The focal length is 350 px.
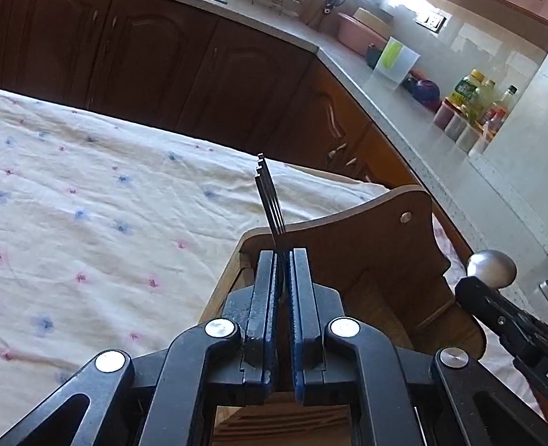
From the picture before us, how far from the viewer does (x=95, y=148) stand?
339mm

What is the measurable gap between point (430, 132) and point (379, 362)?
0.969m

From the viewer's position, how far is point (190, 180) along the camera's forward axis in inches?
14.81

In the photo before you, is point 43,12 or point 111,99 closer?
point 43,12

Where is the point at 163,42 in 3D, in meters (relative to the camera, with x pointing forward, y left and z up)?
(0.985, 0.357, 0.562)

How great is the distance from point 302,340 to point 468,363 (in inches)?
1.55

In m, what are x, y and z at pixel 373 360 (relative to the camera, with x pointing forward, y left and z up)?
(0.072, -0.021, -0.031)

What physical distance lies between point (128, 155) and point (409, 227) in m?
0.301

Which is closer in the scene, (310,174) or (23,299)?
(23,299)

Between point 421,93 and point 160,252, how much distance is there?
1208 millimetres

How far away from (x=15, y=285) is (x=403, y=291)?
0.262 m

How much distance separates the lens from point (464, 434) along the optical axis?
0.050 m

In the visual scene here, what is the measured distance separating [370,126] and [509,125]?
0.401 metres

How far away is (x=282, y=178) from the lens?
1.508 ft

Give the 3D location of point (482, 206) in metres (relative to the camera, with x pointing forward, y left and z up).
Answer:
(0.639, -0.425, 0.020)

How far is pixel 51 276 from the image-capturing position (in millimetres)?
227

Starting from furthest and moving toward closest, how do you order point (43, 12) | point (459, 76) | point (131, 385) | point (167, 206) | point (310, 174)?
point (459, 76) → point (43, 12) → point (310, 174) → point (167, 206) → point (131, 385)

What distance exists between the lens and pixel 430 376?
0.231ft

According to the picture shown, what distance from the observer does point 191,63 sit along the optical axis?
1061mm

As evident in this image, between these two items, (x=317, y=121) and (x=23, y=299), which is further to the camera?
(x=317, y=121)

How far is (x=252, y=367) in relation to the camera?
0.076 m

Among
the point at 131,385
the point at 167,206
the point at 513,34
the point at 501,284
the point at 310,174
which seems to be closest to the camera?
the point at 131,385

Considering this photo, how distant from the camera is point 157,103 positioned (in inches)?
44.73
